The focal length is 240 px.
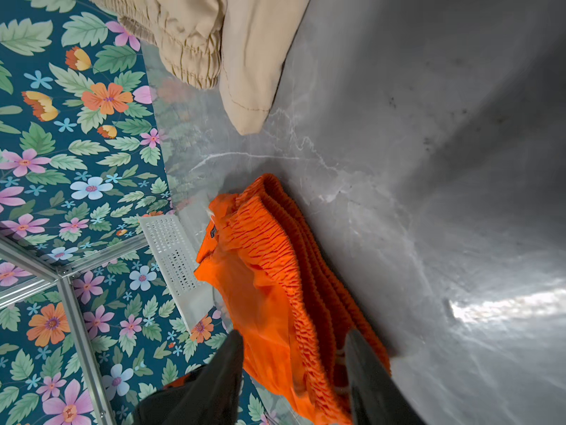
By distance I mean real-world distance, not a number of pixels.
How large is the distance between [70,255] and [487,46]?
1081 mm

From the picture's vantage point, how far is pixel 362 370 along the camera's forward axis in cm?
6.8

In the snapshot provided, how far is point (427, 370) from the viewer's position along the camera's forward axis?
0.143 meters

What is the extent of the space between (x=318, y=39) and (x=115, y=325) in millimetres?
1034

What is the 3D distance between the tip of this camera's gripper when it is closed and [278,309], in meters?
0.081

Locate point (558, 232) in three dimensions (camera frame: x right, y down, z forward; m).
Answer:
(0.090, 0.006, 0.074)

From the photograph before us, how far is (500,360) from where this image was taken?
105 millimetres

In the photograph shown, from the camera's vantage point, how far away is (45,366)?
0.750 metres

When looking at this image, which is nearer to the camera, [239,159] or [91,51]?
[239,159]

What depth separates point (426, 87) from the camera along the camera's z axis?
89mm

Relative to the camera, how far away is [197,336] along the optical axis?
89.5 centimetres

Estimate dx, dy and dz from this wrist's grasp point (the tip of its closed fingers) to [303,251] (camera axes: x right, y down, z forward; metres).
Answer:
(0.013, -0.022, 0.071)

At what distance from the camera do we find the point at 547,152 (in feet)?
0.227

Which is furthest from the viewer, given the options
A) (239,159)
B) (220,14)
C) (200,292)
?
(200,292)

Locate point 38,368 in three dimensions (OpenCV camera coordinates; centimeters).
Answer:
(-73.0, 43.5, 74.4)

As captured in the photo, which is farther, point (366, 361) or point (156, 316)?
point (156, 316)

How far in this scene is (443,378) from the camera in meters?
0.135

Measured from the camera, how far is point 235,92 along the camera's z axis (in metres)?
0.155

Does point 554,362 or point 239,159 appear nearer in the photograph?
point 554,362

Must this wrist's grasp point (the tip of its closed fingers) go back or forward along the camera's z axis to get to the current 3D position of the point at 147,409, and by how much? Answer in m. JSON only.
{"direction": "back", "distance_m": 0.035}

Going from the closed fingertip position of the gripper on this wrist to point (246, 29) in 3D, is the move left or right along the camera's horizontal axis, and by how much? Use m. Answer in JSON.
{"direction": "left", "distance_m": 0.021}

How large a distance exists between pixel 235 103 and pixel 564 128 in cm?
15.4

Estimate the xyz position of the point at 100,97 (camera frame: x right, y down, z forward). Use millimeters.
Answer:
(-359, -212, 473)

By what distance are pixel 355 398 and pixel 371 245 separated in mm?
91

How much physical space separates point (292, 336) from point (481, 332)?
10.4cm

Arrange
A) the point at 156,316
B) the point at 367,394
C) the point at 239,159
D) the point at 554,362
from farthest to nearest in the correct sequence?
1. the point at 156,316
2. the point at 239,159
3. the point at 554,362
4. the point at 367,394
